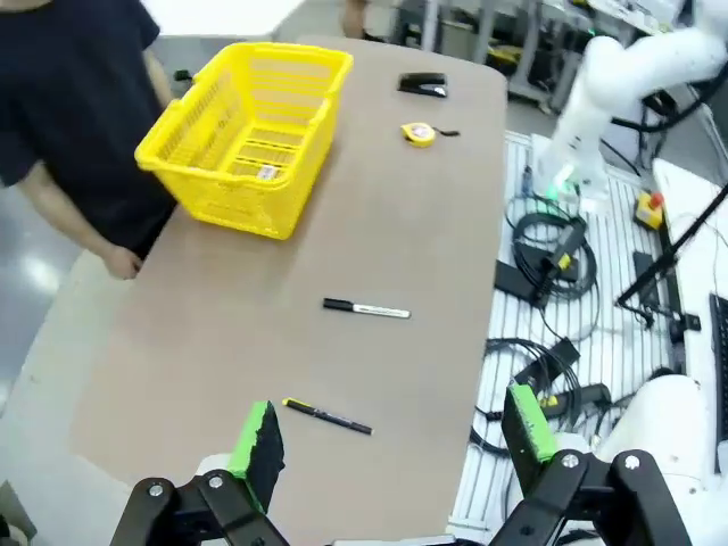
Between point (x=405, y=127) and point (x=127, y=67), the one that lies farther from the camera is point (x=405, y=127).
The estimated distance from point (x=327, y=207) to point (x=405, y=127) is 0.26 metres.
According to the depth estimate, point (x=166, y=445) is 0.52 metres from the camera.
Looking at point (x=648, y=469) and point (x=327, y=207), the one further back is point (x=327, y=207).
